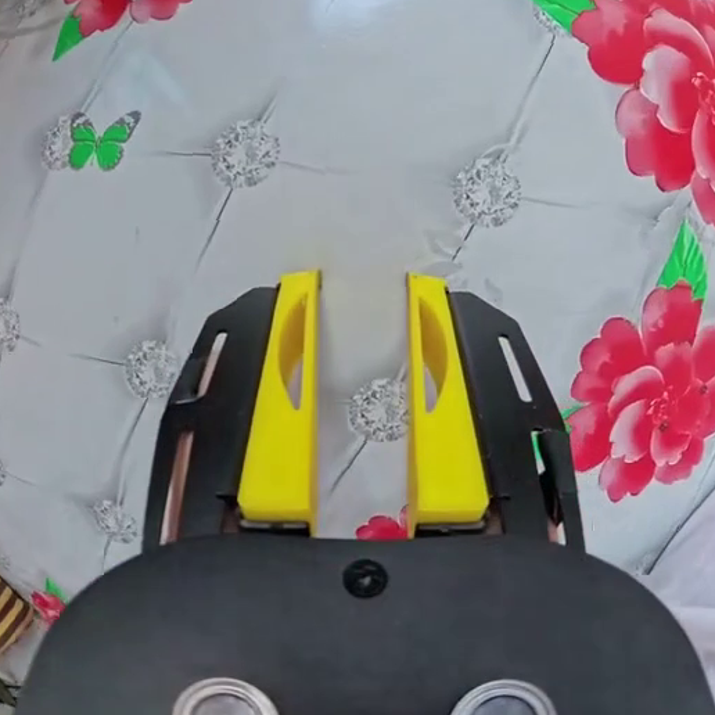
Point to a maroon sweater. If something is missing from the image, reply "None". None
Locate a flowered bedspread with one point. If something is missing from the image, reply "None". (370, 15)
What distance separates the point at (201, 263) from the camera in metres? 0.158 m
